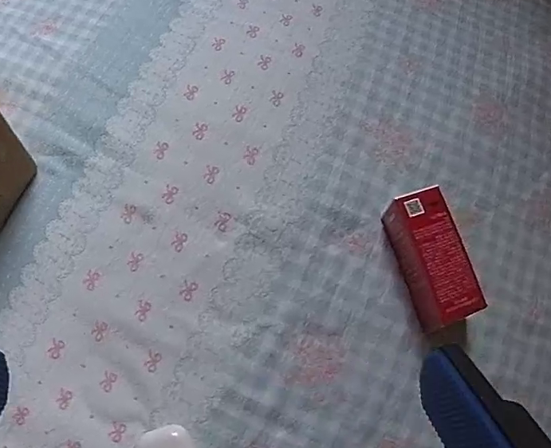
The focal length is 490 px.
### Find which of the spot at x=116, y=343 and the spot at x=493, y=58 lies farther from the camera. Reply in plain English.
Looks like the spot at x=493, y=58.

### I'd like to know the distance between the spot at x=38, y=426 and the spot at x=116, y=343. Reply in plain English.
Around 3.6 inches, point to point.

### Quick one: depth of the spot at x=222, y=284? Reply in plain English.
14.8 inches from the camera.

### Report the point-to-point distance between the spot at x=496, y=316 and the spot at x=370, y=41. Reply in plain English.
It's about 11.4 inches.

